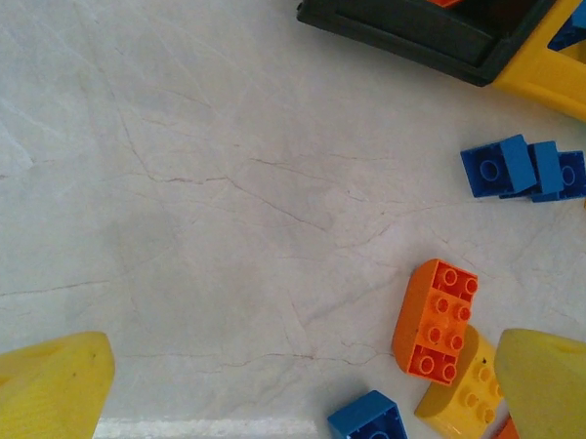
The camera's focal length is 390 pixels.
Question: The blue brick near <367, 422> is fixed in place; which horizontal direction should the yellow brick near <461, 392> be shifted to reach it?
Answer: left

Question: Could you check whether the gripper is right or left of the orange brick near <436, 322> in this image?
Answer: left

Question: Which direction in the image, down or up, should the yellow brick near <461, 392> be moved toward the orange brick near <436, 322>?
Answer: up

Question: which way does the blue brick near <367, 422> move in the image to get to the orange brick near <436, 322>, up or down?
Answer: up

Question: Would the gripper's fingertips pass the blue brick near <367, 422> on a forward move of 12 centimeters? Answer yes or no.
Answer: Yes.

